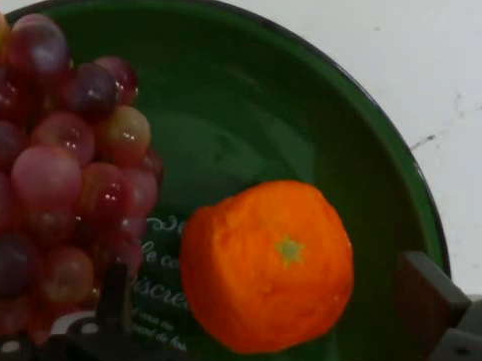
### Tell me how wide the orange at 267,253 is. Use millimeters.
62 mm

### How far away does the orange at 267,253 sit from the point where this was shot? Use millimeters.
194 mm

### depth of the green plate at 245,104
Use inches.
9.9 in

